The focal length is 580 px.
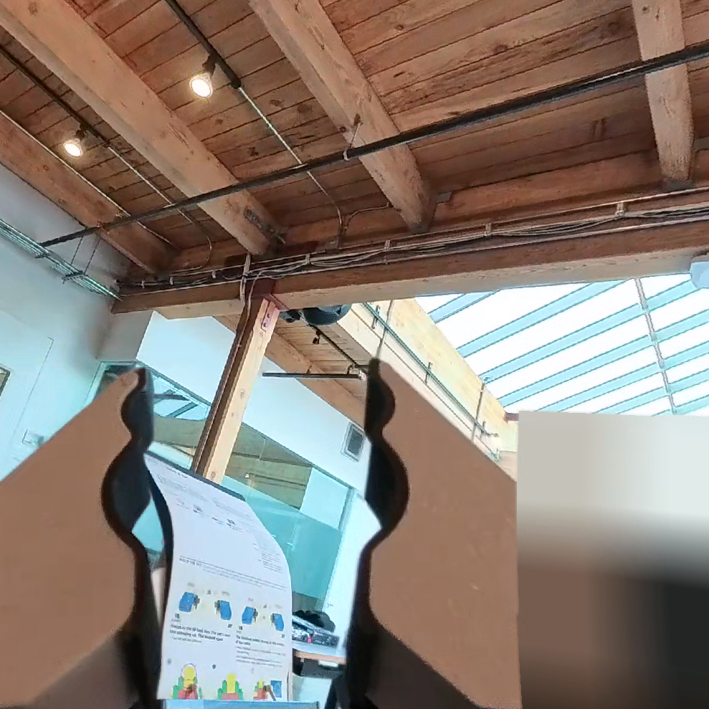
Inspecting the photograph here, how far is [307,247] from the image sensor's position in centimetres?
414.2

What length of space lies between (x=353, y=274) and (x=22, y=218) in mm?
2870

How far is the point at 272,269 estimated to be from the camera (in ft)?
13.627

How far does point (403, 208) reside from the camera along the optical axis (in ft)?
11.262

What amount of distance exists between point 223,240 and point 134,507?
4808mm

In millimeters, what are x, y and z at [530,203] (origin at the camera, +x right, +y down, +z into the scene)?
(879, -758, 3312)

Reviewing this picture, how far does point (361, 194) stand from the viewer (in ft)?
12.619

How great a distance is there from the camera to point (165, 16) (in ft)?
9.584

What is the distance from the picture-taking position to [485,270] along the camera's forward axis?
328.4cm

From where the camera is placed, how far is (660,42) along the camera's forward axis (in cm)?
227.9

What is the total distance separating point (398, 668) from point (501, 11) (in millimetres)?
2941

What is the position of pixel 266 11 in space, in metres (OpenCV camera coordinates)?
(-0.380, -1.365, 2.469)

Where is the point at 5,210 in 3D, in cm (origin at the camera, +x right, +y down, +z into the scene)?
(-281.1, -115.5, 440.3)

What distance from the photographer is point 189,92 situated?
3345mm

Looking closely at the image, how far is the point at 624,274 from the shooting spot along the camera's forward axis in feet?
9.987
